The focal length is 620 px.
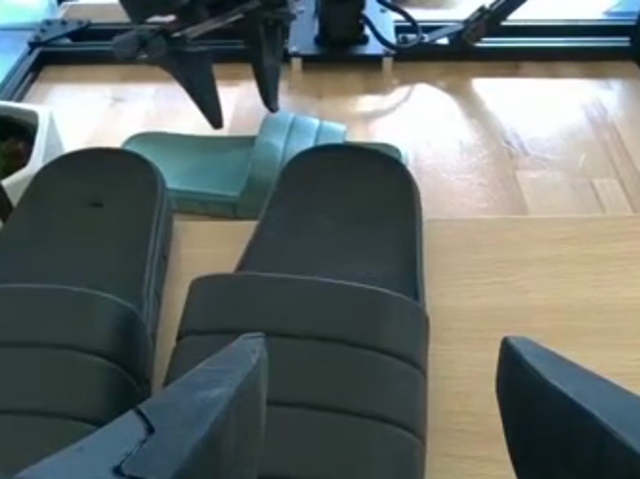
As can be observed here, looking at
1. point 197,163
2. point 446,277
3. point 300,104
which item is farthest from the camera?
point 300,104

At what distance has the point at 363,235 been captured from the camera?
274 millimetres

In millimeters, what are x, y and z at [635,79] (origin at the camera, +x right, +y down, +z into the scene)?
(366, -186, 714)

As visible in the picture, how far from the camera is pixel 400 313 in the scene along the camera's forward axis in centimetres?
20.9

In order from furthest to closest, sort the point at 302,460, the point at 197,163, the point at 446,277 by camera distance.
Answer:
the point at 197,163 > the point at 446,277 > the point at 302,460

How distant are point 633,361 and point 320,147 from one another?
176 mm

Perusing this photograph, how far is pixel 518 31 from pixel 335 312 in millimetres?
669

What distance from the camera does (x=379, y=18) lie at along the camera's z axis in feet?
2.581

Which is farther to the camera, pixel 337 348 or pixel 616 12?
pixel 616 12

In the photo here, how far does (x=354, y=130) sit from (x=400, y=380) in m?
0.470

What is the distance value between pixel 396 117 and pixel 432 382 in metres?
0.446

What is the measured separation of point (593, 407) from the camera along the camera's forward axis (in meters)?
0.072

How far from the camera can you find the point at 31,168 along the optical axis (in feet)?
1.256

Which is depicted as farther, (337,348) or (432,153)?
(432,153)

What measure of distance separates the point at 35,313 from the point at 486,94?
58.7cm

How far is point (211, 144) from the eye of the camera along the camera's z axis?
55.9cm

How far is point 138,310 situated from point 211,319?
5.6 cm

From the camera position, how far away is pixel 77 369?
0.204m

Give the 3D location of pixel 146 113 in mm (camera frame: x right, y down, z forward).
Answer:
(-189, -136, 675)

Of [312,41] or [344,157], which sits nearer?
[344,157]

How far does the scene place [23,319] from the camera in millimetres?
211

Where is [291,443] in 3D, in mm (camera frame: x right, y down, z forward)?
(-9, 63, 188)

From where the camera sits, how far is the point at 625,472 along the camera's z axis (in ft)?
0.207
